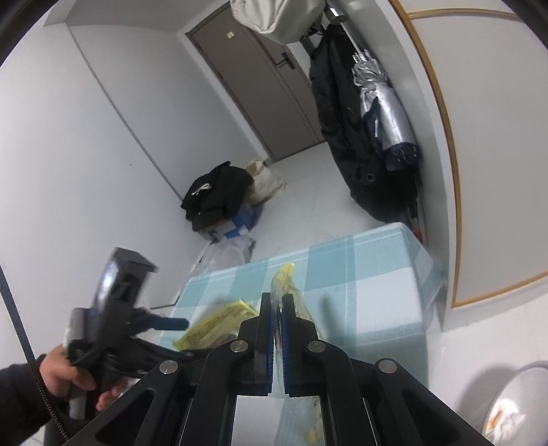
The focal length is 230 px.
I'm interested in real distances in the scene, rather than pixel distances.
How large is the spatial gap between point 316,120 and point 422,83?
2.312m

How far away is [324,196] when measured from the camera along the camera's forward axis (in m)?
1.380

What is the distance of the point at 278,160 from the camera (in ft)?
8.597

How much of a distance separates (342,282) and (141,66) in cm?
210.4

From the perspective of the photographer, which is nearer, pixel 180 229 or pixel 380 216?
pixel 380 216

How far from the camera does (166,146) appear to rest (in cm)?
144.2

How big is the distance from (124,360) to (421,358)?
0.838ft

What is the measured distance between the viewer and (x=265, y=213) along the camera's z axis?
1.641 meters

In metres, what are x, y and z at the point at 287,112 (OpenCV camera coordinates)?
(0.140, -1.213, 2.281)

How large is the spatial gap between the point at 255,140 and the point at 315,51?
226.7cm

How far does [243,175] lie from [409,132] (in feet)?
4.196

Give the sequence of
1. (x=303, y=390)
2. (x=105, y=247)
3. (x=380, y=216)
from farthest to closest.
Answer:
(x=105, y=247) → (x=380, y=216) → (x=303, y=390)

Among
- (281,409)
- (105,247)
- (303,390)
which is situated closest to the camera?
(303,390)

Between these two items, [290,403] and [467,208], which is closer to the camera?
[290,403]

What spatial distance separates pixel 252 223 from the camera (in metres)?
1.592

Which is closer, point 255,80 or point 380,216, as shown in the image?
point 380,216

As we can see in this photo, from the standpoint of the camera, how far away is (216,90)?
7.207 ft

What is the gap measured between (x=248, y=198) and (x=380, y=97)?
1441 millimetres

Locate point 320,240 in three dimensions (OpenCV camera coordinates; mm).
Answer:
(224, 83, 1069)

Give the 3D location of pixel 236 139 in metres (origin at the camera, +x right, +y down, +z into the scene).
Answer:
(-0.400, -0.891, 2.292)

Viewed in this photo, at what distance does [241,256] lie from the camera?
1195 mm

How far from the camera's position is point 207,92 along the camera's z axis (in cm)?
204.6

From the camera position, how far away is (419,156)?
32.8 cm
